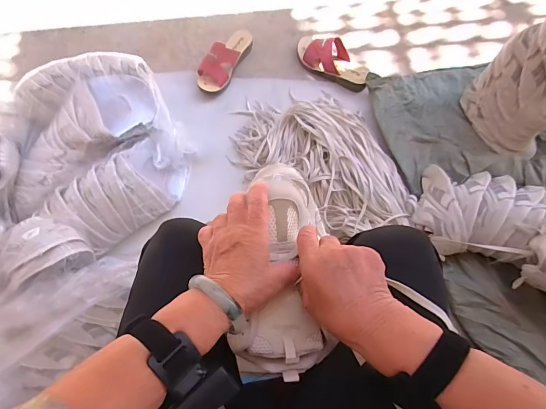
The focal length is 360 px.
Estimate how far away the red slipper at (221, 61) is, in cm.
100.9
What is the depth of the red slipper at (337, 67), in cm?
99.8
